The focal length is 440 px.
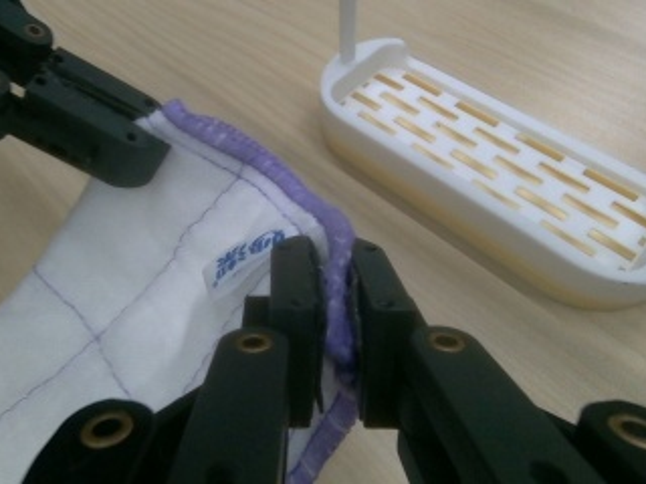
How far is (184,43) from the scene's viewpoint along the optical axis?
264 millimetres

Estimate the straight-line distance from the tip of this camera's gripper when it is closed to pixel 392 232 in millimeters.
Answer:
91

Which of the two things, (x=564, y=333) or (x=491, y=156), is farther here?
(x=491, y=156)

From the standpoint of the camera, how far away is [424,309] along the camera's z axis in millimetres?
179

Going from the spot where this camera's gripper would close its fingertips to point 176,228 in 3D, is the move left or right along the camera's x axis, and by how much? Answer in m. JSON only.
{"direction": "left", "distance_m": 0.042}

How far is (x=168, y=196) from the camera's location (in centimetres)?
12.8

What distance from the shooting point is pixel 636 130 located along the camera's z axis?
0.226 m

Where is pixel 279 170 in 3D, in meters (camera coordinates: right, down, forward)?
(-0.012, -0.019, 0.116)

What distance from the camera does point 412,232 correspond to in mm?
197

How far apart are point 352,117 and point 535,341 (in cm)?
11.8

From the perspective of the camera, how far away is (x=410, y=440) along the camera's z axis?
71 mm

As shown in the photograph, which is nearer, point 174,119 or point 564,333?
point 174,119

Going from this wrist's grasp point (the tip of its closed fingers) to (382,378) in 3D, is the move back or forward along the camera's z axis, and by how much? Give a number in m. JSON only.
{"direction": "back", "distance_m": 0.035}

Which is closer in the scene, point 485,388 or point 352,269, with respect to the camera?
point 485,388

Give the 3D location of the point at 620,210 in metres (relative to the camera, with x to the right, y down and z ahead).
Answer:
(0.119, -0.013, 0.187)

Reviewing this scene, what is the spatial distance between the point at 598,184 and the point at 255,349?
181 millimetres

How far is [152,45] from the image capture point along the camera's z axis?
0.865 feet

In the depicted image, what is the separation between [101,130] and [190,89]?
5.53 inches

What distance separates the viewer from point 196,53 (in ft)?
0.852

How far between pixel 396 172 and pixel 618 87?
137mm

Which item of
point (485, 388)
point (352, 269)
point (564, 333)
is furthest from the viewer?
point (564, 333)

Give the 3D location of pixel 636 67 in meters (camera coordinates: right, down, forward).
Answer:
(0.165, -0.092, 0.248)

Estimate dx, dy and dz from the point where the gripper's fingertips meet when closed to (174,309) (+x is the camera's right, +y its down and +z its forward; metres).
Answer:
(-0.042, 0.011, 0.013)

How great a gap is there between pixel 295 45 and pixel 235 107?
60mm

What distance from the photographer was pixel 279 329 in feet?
0.247

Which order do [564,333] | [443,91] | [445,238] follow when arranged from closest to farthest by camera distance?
[564,333] → [445,238] → [443,91]

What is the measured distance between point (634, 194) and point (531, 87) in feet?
0.267
